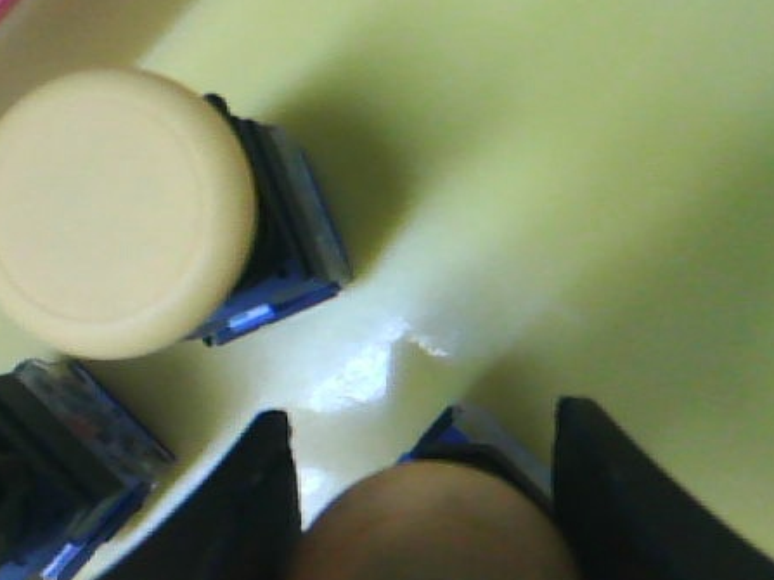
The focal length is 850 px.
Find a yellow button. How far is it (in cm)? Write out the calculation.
Pixel: (115, 206)
Edges: (30, 332), (191, 91)
Span in pixels = sqrt((191 - 30)^2 + (332 - 91)^2) = 290 px
Physical span: about 3.8 cm
Depth = focal length * physical span / span in pixels = 850 * 3.8 / 290 = 11.1 cm
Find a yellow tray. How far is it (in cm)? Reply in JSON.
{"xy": [629, 104], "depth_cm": 17.7}
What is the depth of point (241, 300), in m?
0.148
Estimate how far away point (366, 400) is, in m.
0.182
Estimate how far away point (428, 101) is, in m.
0.183
